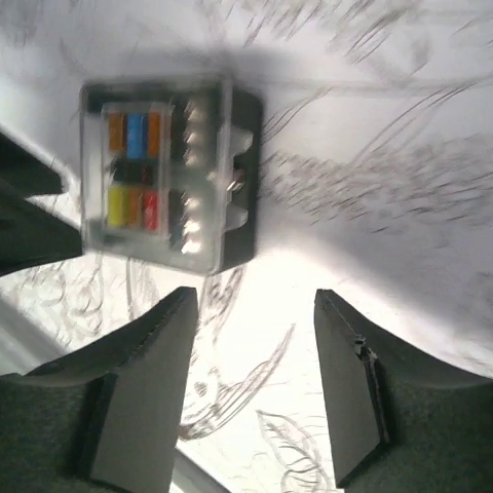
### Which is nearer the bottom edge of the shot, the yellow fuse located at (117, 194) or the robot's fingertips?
the robot's fingertips

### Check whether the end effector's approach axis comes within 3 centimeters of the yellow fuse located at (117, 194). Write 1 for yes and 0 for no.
0

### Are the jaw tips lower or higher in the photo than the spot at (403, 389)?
higher

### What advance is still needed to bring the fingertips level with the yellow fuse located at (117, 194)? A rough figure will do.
6 centimeters

